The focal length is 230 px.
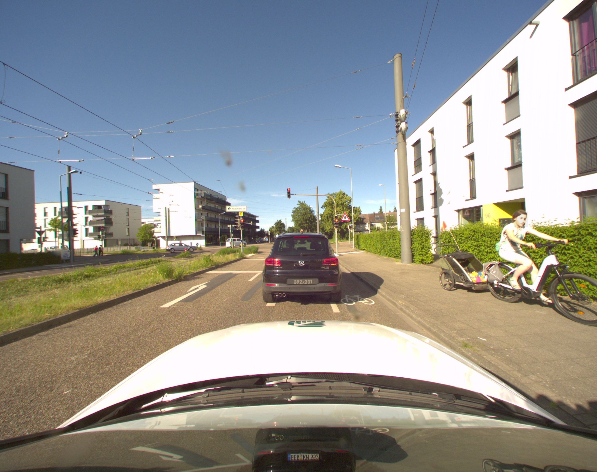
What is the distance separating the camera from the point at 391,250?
13193 mm

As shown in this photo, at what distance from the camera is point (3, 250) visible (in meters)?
20.4

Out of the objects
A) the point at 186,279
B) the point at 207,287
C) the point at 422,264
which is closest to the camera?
the point at 207,287

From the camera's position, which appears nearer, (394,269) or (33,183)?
(394,269)

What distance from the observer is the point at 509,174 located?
365 inches

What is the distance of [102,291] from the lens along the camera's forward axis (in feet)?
21.0

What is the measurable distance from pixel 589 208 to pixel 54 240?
91.4 m

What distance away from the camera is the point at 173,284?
770 cm

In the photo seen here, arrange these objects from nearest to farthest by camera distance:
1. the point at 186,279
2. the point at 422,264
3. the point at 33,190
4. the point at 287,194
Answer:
the point at 186,279 → the point at 422,264 → the point at 287,194 → the point at 33,190

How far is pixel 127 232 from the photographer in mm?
67465

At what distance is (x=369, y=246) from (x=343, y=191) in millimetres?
35356

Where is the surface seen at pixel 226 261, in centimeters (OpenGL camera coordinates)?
(-422, -148, -1344)

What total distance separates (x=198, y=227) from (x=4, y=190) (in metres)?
38.9

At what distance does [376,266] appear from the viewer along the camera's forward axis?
10.1m

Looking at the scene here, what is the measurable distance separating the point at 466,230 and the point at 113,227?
78659 millimetres

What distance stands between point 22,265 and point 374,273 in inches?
1045

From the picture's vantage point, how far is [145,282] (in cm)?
715

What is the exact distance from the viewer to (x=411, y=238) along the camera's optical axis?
1066 cm

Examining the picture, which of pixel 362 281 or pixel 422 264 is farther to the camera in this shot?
pixel 422 264

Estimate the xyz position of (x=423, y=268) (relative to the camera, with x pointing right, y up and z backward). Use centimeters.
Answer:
(489, -125, -875)

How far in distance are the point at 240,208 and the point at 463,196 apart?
15.9 m

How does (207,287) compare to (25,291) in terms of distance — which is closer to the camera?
(207,287)

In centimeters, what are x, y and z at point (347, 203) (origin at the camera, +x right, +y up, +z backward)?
(1064, 696, -4884)
